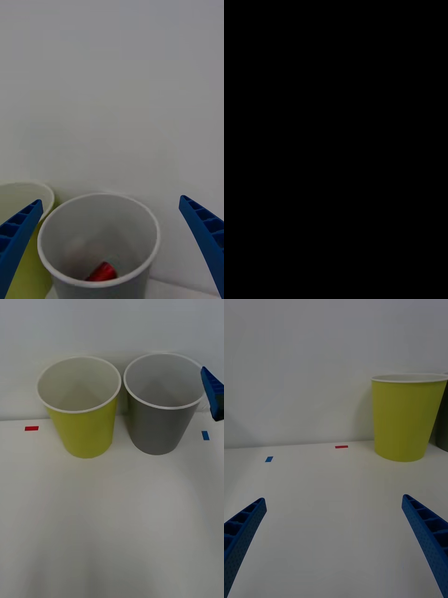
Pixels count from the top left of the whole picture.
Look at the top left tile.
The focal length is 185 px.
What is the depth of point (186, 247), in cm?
41.6
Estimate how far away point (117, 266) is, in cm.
42.4
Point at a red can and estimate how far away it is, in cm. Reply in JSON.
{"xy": [101, 271], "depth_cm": 39.7}
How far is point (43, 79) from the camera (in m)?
0.381
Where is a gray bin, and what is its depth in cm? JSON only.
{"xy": [99, 243], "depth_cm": 42.2}
